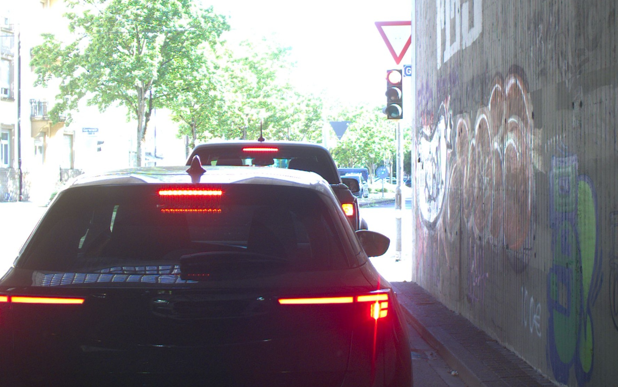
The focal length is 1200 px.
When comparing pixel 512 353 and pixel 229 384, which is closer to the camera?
pixel 229 384

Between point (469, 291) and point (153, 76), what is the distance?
42.7 meters

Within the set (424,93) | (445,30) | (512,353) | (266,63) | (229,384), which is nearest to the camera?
(229,384)

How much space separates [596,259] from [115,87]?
53.6m

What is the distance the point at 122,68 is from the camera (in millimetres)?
53831

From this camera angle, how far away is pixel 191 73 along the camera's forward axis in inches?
2379

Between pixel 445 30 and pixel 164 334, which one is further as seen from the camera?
pixel 445 30

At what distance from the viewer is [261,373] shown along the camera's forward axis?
14.0ft

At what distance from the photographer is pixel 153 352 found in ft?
14.1

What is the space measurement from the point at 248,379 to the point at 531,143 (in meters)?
5.21

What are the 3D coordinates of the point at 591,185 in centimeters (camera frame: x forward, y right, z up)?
(726, 170, 5)

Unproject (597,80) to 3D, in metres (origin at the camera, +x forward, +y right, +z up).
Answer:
(7.15, 1.71, 0.66)

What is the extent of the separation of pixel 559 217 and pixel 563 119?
0.66 metres

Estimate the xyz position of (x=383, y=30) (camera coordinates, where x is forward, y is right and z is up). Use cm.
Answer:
(1933, 119, 260)

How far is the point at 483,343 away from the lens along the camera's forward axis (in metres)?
10.2

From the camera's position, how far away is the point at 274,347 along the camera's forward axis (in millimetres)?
4360

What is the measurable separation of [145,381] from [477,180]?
7561 millimetres

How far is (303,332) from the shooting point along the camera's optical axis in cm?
429

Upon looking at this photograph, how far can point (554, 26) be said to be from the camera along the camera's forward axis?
8220 mm

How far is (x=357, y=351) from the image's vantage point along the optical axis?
4.39m

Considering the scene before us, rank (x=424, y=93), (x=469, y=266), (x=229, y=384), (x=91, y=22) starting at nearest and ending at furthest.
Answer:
1. (x=229, y=384)
2. (x=469, y=266)
3. (x=424, y=93)
4. (x=91, y=22)

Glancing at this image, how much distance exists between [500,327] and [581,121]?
3.26 metres

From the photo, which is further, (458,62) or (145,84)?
(145,84)
